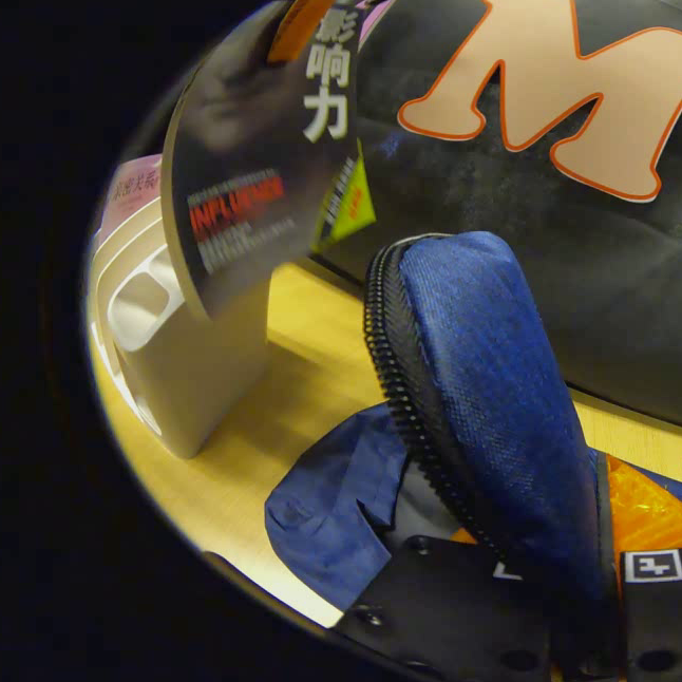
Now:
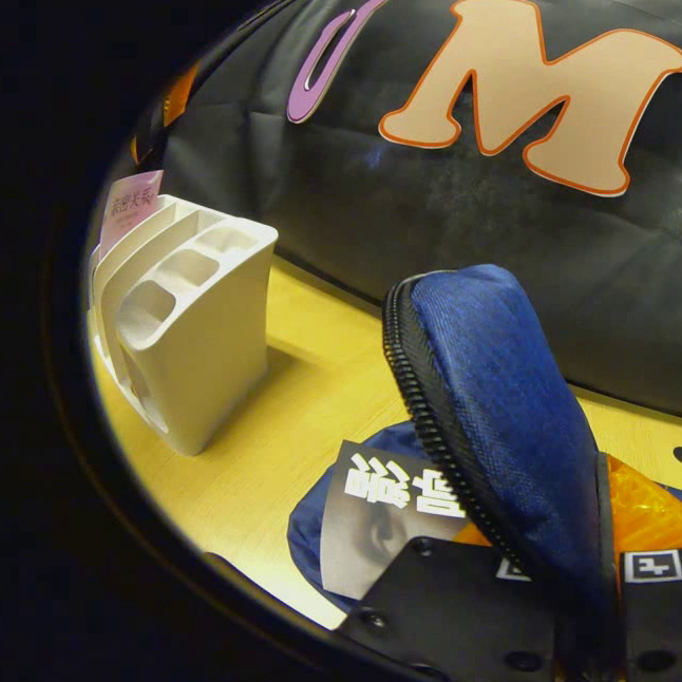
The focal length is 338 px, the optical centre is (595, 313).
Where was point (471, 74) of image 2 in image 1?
[499, 65]
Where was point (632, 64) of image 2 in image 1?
[669, 65]
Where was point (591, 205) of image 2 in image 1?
[619, 210]
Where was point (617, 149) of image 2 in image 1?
[649, 152]
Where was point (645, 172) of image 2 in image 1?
[677, 179]
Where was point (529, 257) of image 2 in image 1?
[550, 260]
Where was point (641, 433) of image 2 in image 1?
[653, 445]
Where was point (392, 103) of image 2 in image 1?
[413, 91]
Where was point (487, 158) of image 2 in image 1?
[511, 154]
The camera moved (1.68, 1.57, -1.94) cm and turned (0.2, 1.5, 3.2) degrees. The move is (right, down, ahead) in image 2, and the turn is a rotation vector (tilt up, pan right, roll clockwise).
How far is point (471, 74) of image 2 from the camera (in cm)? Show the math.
Same point in image 1: (499, 65)
Lens distortion: too large to triangulate
Depth ≈ 31.0 cm
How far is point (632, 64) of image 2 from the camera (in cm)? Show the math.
Same point in image 1: (669, 65)
Lens distortion: too large to triangulate
Depth ≈ 34.1 cm
